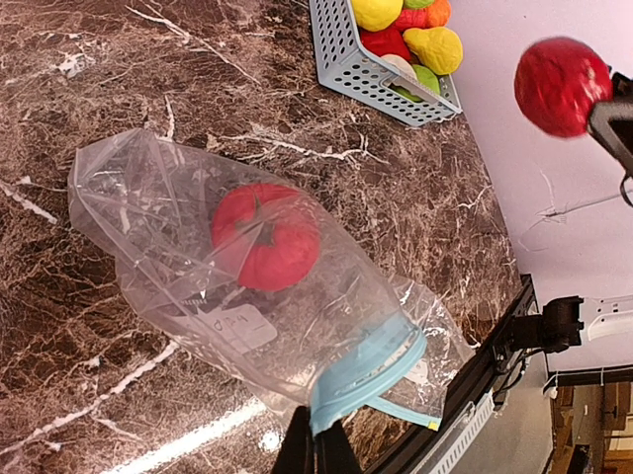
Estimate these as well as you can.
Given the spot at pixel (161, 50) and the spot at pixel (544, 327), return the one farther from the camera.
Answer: the spot at pixel (544, 327)
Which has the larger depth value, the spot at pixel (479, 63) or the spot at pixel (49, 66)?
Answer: the spot at pixel (479, 63)
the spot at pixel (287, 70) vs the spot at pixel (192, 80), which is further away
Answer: the spot at pixel (287, 70)
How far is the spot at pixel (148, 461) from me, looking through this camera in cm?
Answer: ~19.0 centimetres
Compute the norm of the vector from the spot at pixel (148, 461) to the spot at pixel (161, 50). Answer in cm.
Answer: ~35.1 centimetres
